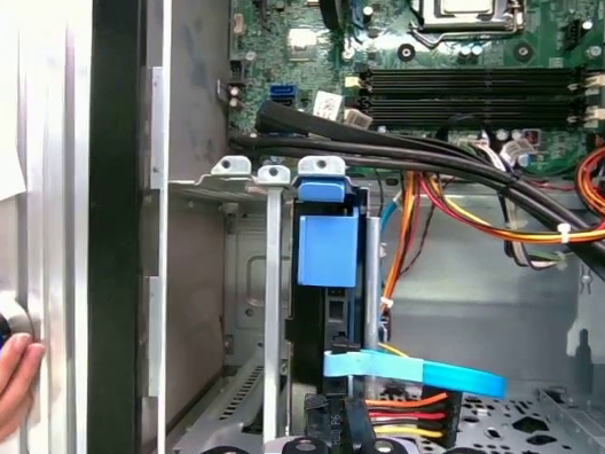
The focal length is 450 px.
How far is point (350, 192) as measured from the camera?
173mm

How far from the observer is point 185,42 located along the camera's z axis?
23.9 cm

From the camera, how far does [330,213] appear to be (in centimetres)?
17.0

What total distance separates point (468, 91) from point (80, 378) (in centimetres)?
35.1

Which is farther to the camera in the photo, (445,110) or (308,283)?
(445,110)

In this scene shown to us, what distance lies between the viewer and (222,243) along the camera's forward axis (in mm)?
324

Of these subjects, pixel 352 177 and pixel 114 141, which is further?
pixel 352 177

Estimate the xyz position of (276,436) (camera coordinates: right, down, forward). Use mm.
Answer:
(-10, 81, 174)

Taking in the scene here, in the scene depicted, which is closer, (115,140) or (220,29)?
(115,140)

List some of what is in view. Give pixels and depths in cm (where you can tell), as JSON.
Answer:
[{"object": "disk", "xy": [331, 335], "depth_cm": 17.1}, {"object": "light blue data cable", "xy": [411, 372]}, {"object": "drive cage", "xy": [229, 300], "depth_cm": 32.8}]

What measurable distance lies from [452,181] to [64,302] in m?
0.303

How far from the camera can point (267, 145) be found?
262mm

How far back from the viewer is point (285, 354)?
0.176 m

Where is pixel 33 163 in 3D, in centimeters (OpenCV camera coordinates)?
(-20.9, -4.9, 35.3)

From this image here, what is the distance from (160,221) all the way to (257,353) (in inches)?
7.33

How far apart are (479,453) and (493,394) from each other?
0.203ft

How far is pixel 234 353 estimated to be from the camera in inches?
12.86

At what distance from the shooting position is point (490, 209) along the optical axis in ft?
1.024
